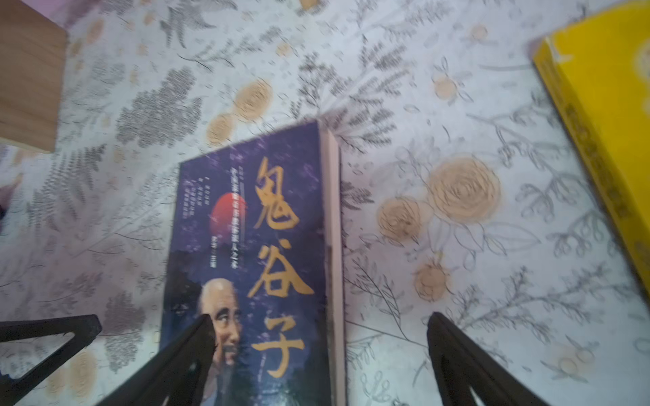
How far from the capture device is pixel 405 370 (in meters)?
0.13

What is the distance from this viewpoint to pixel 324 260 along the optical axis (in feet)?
0.42

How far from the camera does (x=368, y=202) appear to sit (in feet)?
0.52

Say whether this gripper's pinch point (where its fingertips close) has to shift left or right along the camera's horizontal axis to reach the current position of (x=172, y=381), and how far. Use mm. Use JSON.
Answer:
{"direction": "left", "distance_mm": 44}

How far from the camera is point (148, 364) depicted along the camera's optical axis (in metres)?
0.07

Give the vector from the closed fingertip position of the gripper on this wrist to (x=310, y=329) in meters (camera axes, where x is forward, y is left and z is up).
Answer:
(0.036, 0.005, -0.020)

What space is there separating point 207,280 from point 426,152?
17.9cm

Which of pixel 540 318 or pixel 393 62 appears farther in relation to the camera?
pixel 393 62

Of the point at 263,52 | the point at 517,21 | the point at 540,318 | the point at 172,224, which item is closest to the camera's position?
the point at 540,318

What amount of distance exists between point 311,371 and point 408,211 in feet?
0.34

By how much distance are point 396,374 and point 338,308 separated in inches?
1.96

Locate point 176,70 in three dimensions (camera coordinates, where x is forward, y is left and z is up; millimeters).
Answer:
(253, 161, 133)

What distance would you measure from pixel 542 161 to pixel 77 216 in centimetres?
43.1

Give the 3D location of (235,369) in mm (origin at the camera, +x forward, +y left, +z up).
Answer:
(149, 56, -105)

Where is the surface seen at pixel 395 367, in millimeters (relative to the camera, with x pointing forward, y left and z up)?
(134, -43, -93)

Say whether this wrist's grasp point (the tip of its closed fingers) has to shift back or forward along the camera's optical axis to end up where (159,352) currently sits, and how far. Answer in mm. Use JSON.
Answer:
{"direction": "back", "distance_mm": 22}

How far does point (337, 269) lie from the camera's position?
0.14 metres

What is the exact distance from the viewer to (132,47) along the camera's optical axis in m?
0.29

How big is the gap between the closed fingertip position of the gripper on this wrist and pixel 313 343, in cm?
4.3

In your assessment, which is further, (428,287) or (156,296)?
(156,296)

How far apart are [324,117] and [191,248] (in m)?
0.14

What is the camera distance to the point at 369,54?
0.18 m

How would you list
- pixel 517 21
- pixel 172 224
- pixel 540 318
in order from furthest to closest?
1. pixel 172 224
2. pixel 517 21
3. pixel 540 318

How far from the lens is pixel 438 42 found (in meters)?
0.16

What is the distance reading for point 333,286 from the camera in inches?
5.04

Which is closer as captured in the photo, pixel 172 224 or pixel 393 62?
pixel 393 62

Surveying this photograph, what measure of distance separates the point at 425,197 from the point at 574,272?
0.08m
